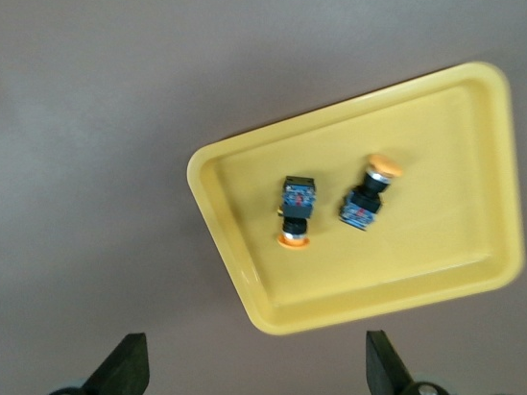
- the yellow tray physical width (inches): 13
- the yellow tray distance to camera (inches): 18
